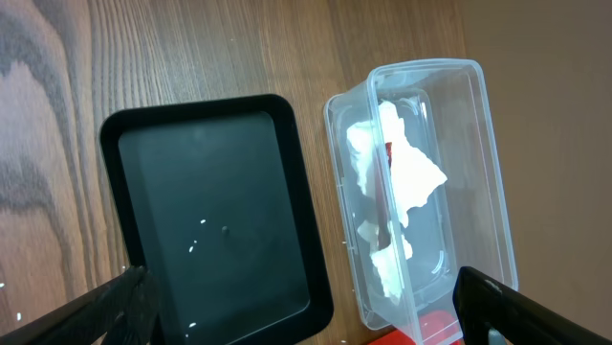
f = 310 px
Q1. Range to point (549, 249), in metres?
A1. 0.486 m

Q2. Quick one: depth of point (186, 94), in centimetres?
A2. 33.6 cm

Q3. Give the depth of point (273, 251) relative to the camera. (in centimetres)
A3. 36.9 cm

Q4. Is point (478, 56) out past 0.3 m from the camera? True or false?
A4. True

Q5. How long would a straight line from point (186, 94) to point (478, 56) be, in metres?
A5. 0.478 m

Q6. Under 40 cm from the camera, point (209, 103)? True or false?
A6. True

